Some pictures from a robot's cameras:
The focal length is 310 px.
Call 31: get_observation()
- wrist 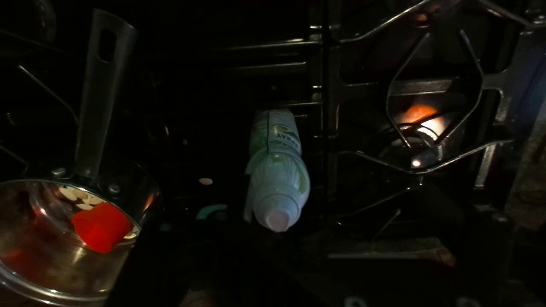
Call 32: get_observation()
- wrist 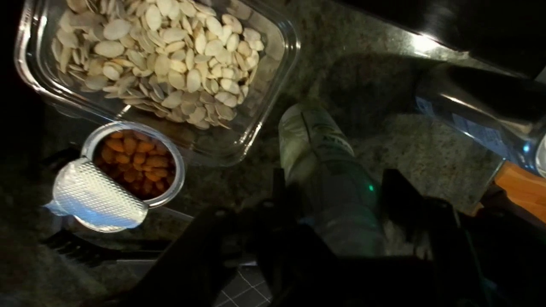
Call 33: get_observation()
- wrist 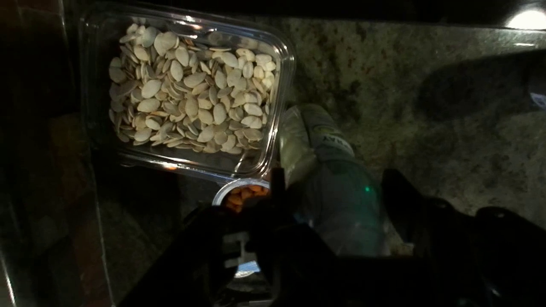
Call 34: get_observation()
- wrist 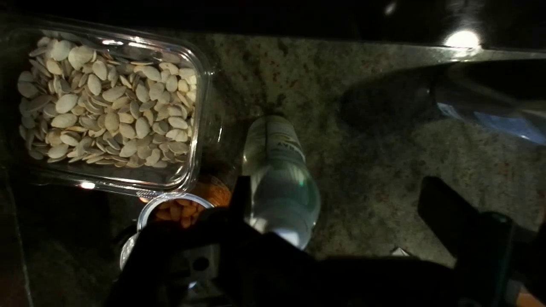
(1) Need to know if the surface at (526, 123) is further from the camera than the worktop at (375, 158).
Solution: No.
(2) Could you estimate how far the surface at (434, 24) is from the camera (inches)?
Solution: Maybe 12 inches.
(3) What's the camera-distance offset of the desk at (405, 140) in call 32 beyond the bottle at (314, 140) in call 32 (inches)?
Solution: Estimated 7 inches.
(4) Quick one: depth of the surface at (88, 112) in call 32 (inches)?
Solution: Somewhere near 10 inches.
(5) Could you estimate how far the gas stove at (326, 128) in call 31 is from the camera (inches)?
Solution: I'd say 15 inches.
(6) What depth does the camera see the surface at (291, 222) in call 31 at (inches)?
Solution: It's about 8 inches away.
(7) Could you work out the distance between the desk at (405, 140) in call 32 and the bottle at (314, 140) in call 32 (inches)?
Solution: Roughly 8 inches in a straight line.
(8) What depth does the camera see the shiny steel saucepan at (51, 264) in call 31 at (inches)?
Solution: 16 inches from the camera.
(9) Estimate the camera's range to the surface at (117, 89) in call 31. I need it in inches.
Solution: I'd say 10 inches.
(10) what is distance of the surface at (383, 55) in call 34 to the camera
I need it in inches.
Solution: Approximately 13 inches.
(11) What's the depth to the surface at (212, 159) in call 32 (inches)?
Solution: It's 13 inches away.
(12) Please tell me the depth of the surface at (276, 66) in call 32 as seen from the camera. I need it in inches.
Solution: That's 12 inches.
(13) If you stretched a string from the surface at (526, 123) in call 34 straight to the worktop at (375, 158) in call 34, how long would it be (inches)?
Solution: Roughly 6 inches.
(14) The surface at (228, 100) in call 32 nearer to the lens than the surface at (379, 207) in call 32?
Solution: No.
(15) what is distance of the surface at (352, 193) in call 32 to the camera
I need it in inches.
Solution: The surface at (352, 193) in call 32 sits about 6 inches away.
